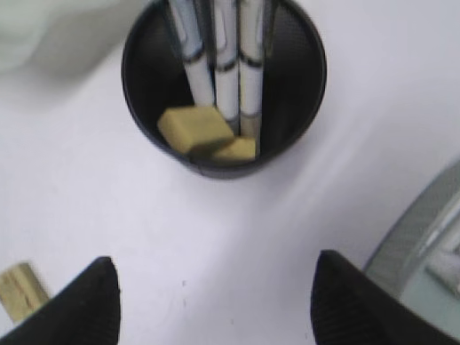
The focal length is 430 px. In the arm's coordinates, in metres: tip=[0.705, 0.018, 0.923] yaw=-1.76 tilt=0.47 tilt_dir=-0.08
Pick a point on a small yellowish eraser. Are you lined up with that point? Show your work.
Small yellowish eraser: pixel (19, 289)
Spot straight below the gripper: (225, 247)
Offset right in the picture ≈ -0.120 m
Offset up in the picture ≈ -0.022 m
Picture right, in the arm's axes = (cos(yaw), sin(yaw)) = (cos(-1.76), sin(-1.76)) = (-0.188, -0.982)
Picture up, in the arm's axes = (-sin(yaw), cos(yaw)) = (0.982, -0.188)
Move = offset right × picture right + offset up × picture up = -0.120 × (-0.188, -0.982) + (-0.022) × (0.982, -0.188) = (0.001, 0.122) m
New position = tip + move = (0.705, 0.018) + (0.001, 0.122) = (0.706, 0.140) m
Length of the move = √(0.001² + 0.122²) = 0.122 m
Lined up (within 0.02 m)? 0.122 ≥ 0.02, so no
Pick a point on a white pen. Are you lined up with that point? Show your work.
White pen: pixel (194, 57)
Spot straight below the gripper: (225, 247)
Offset right in the picture ≈ -0.011 m
Offset up in the picture ≈ 0.090 m
Picture right, in the arm's axes = (cos(yaw), sin(yaw)) = (cos(-1.76), sin(-1.76)) = (-0.188, -0.982)
Picture up, in the arm's axes = (-sin(yaw), cos(yaw)) = (0.982, -0.188)
Move = offset right × picture right + offset up × picture up = -0.011 × (-0.188, -0.982) + 0.090 × (0.982, -0.188) = (0.090, -0.006) m
New position = tip + move = (0.705, 0.018) + (0.090, -0.006) = (0.795, 0.012) m
Length of the move = √(0.090² + (-0.006)²) = 0.090 m
Lined up (within 0.02 m)? 0.090 ≥ 0.02, so no
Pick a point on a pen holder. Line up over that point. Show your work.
Pen holder: pixel (154, 82)
Spot straight below the gripper: (225, 247)
Offset right in the picture ≈ -0.030 m
Offset up in the picture ≈ 0.080 m
Picture right, in the arm's axes = (cos(yaw), sin(yaw)) = (cos(-1.76), sin(-1.76)) = (-0.188, -0.982)
Picture up, in the arm's axes = (-sin(yaw), cos(yaw)) = (0.982, -0.188)
Move = offset right × picture right + offset up × picture up = -0.030 × (-0.188, -0.982) + 0.080 × (0.982, -0.188) = (0.084, 0.014) m
New position = tip + move = (0.705, 0.018) + (0.084, 0.014) = (0.789, 0.032) m
Length of the move = √(0.084² + 0.014²) = 0.085 m
Already lined up (within 0.02 m)? 0.085 ≥ 0.02, so no
